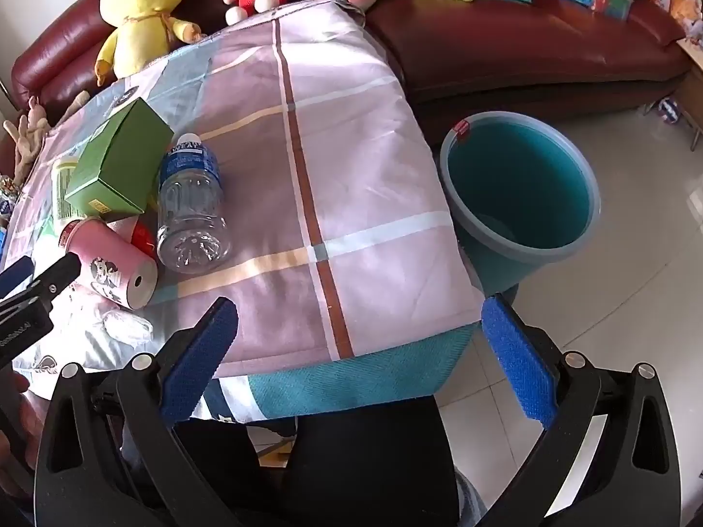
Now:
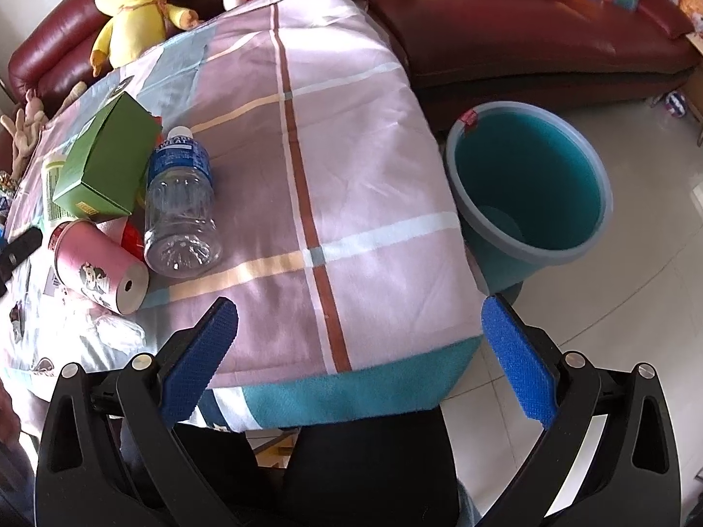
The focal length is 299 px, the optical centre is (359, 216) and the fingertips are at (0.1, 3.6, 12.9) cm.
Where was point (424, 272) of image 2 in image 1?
[421, 265]
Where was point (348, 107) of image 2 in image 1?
[348, 117]
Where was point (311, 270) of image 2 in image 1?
[314, 265]
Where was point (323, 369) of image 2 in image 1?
[327, 356]
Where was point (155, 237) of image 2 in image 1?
[168, 232]
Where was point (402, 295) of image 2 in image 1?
[401, 286]
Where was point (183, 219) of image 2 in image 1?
[196, 216]
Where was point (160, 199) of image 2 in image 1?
[173, 199]
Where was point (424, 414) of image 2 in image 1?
[424, 404]
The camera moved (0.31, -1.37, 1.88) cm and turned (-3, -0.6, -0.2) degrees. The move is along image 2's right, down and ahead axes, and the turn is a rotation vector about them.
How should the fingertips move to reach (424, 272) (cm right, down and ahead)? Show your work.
Match in image 1: (421, 265)
Lens distortion: small
With the camera's turn undone = (421, 265) rotated by (3, 0.6, 0.2) degrees = (424, 249)
Parallax in y = 249 − 272 = -23 px
Pixels from centre = 249 − 216 = 33 px
Depth = (focal length × move down − pixels from centre × move ahead) / parallax = (299 × (-1.37) − 33 × 1.88) / (-23) = (-409.63 − 62.04) / (-23) = -471.67 / (-23) = 20.5 cm
Right of the camera ≈ 4.6 cm
Down from the camera ≈ 4.0 cm
From the fingertips = (right, down, depth) − fingertips = (4.6, 4.0, 20.5) − (0.1, 3.6, 12.9) = (4.5, 0.4, 7.6) cm
Between the fingers? no
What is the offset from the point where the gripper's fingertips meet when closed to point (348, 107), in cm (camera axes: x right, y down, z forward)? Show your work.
Match in image 1: (348, 117)
Lens distortion: small
With the camera's turn undone = (348, 117) rotated by (3, 0.6, 0.2) degrees = (351, 99)
Parallax in y = 99 − 107 = -8 px, too small to triangulate
Estimated depth ≈ 29.7 cm
Right of the camera ≈ -1.1 cm
Down from the camera ≈ -11.3 cm
From the fingertips = (right, down, depth) − fingertips = (-1.1, -11.3, 29.7) − (0.1, 3.6, 12.9) = (-1.2, -14.9, 16.8) cm
Between the fingers? no
